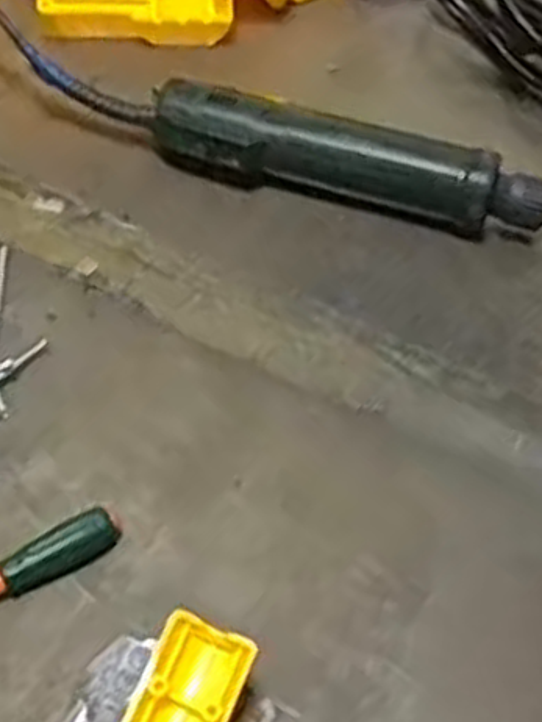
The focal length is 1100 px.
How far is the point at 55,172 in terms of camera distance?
0.587 meters

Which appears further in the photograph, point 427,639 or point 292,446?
point 292,446

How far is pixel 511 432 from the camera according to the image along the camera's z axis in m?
0.503

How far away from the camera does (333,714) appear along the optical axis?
0.434 meters

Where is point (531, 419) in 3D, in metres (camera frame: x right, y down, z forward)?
(0.120, 0.026, 0.510)

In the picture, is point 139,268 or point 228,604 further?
point 139,268

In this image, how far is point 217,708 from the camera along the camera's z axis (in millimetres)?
392

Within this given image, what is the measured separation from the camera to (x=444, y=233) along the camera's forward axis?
57.2cm

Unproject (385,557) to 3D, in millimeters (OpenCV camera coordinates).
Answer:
(48, 80, 468)

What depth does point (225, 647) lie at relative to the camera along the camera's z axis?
40.6 centimetres

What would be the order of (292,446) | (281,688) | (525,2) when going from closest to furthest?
(281,688)
(292,446)
(525,2)

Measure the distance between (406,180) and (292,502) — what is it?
18.6 centimetres

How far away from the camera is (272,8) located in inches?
26.71

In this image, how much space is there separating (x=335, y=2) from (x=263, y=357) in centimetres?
28.1

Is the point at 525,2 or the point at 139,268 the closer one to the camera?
the point at 139,268

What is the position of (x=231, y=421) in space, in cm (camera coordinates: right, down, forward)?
(-1.8, 2.6, 50.2)

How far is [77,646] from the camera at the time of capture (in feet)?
1.456

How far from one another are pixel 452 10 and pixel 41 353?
34.9 cm

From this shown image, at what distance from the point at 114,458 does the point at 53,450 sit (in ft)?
0.089

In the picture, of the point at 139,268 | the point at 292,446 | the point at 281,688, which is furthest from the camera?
the point at 139,268

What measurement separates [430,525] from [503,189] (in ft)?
0.611

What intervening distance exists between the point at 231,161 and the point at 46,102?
0.411 feet

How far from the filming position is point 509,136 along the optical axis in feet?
2.101
